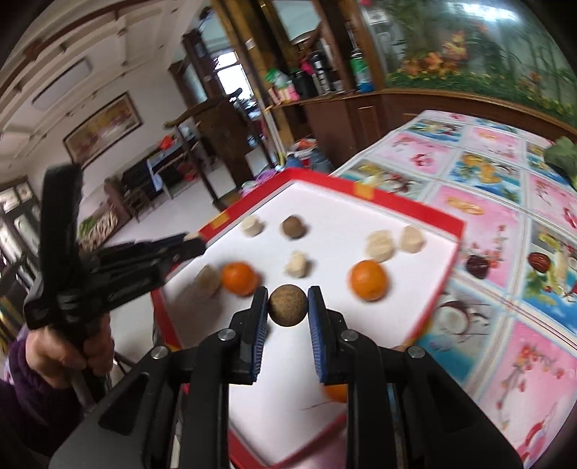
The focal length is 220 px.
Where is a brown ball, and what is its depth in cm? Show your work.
Pixel: (287, 304)
Endpoints: (288, 284), (288, 327)
Size in the image = 327 − 284 = 43 px
Real size ≈ 2.3 cm
Depth = focal length × real size / size in the image = 220 × 2.3 / 43 = 11.8 cm
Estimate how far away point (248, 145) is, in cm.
337.2
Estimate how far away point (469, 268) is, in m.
0.144
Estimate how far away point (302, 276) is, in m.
0.196
